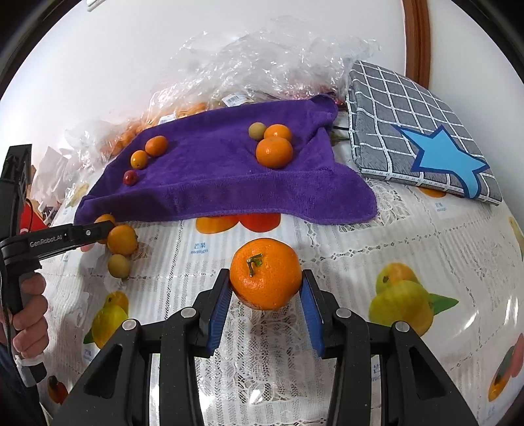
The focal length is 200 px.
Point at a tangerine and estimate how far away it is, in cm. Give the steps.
Location: (273, 153)
Endpoints: (255, 152), (292, 152)
Size in the image = 292 − 255 = 37 px
Real size ≈ 4.0 cm
Depth = focal length × real size ÷ size in the image = 200 × 4.0 ÷ 37 = 21.6 cm
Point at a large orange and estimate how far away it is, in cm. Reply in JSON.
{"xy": [264, 271], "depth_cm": 9.7}
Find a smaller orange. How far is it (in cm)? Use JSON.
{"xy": [157, 145], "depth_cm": 28.0}
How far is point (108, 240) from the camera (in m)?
0.160
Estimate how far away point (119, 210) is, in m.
0.199
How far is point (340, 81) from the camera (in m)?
0.260
